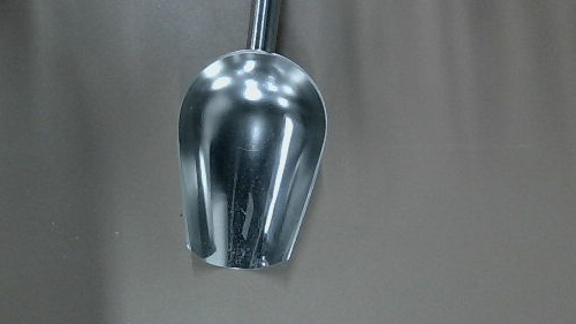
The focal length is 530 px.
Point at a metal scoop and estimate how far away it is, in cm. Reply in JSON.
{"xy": [254, 117], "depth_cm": 34.4}
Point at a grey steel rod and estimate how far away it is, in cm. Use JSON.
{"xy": [259, 38], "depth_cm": 34.2}
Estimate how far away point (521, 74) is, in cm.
40.6
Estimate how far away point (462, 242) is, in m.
0.40
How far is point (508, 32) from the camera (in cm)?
40.7
